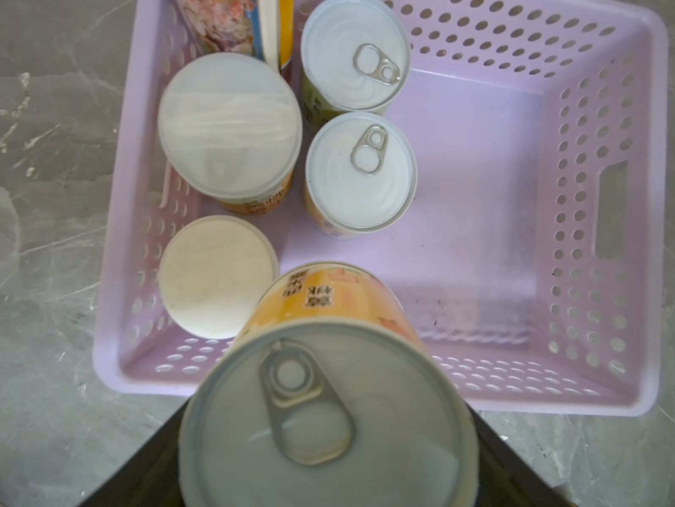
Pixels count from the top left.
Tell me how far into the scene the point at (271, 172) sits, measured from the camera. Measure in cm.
About 15.3 cm.
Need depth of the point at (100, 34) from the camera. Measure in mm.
About 212 mm.
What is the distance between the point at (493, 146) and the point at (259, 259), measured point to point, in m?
About 0.241 m.
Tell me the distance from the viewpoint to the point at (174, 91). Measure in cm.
About 14.0 cm.
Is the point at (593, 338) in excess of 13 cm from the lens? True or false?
True.
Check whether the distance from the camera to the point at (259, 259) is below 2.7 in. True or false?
False.
